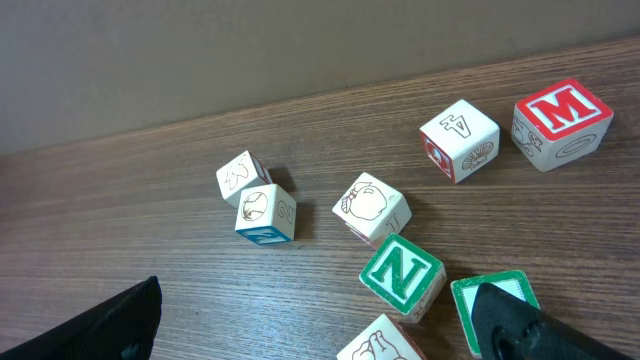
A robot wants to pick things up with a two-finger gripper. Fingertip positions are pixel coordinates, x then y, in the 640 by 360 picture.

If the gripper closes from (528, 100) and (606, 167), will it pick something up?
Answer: Yes

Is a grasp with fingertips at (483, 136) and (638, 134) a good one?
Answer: No

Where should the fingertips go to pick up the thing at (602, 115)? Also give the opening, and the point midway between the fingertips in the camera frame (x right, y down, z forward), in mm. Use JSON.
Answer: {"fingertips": [[496, 110], [626, 167]], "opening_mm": 69, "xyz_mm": [131, -24, 178]}

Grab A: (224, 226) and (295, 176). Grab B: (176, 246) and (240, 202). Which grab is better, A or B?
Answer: A

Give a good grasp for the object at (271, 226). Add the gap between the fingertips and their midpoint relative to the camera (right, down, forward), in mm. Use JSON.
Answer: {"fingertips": [[232, 227], [300, 181]], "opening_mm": 61, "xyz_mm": [-37, 18, 238]}

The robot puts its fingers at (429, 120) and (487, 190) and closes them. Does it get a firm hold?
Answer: Yes

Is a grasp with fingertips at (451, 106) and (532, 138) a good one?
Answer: No

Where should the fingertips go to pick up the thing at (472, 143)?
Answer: [[412, 124], [509, 192]]

